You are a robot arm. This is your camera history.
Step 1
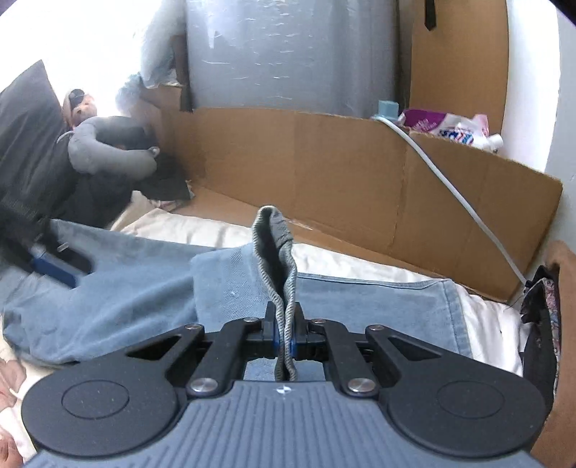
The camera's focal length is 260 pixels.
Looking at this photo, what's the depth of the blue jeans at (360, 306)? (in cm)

About 33.3 centimeters

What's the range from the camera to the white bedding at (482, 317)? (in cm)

About 28.2 centimeters

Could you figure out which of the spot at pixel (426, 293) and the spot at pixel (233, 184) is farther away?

The spot at pixel (233, 184)

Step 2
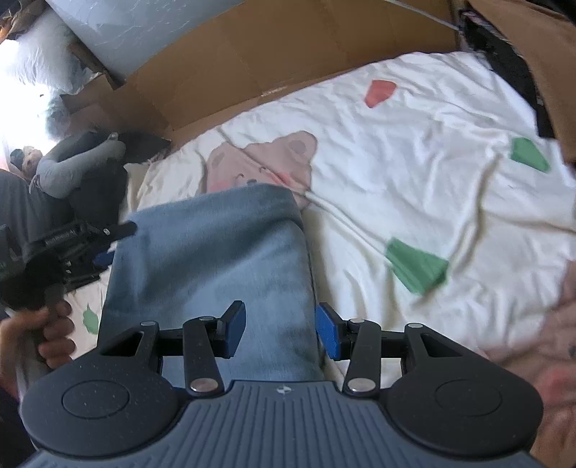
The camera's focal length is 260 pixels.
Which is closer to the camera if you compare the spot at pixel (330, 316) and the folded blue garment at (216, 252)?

The spot at pixel (330, 316)

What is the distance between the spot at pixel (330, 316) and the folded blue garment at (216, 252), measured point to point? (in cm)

About 18.8 centimeters

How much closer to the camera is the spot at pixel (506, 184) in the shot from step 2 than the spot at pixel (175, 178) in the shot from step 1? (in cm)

44.7 centimeters

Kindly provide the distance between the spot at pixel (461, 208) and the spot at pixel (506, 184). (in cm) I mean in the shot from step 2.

About 6.7 centimeters

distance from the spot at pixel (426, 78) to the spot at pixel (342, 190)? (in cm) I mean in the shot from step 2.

About 25.2 centimeters

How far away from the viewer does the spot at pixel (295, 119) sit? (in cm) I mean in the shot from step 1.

About 43.2 centimeters

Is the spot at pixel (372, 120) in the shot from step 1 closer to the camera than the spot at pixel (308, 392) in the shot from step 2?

No

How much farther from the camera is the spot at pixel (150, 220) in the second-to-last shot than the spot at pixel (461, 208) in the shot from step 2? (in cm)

28.8 centimeters

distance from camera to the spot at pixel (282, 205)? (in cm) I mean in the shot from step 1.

About 54.7 centimeters

